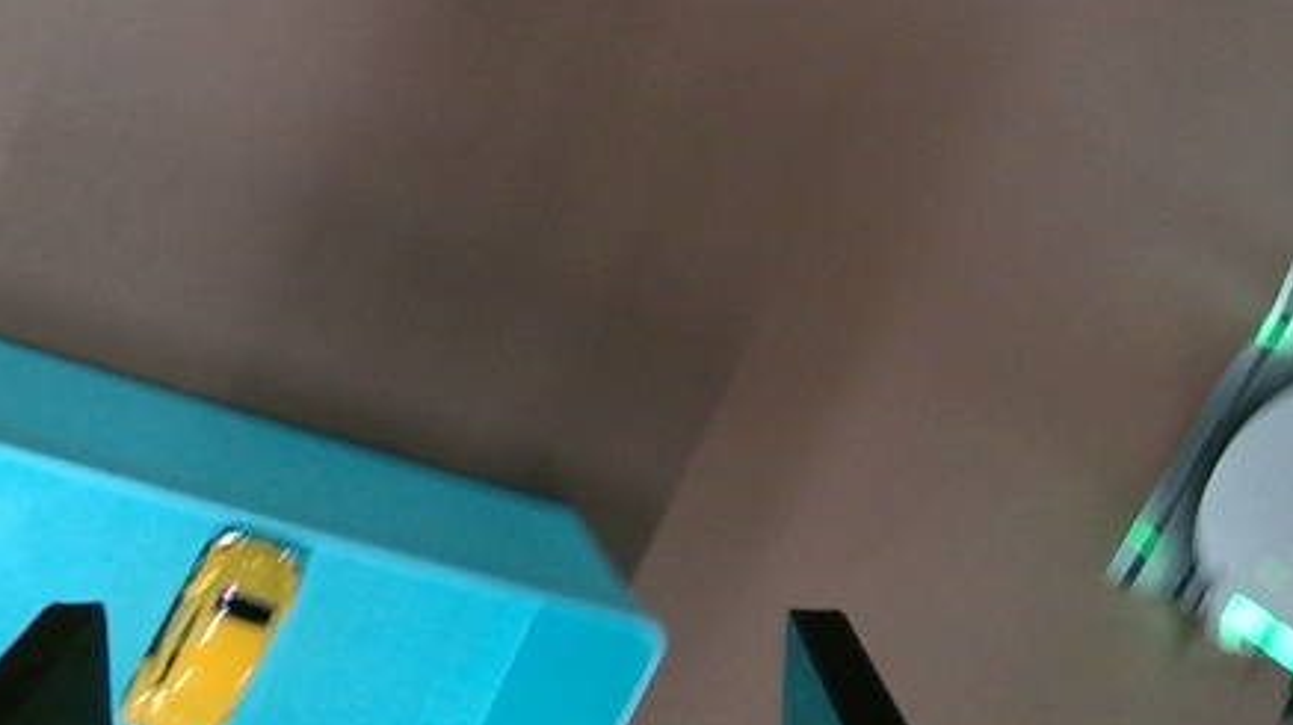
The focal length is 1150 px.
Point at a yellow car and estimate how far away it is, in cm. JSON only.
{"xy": [202, 664], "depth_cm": 50.5}
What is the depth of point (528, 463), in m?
0.542
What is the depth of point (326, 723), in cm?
55.9
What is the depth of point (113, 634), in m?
0.523
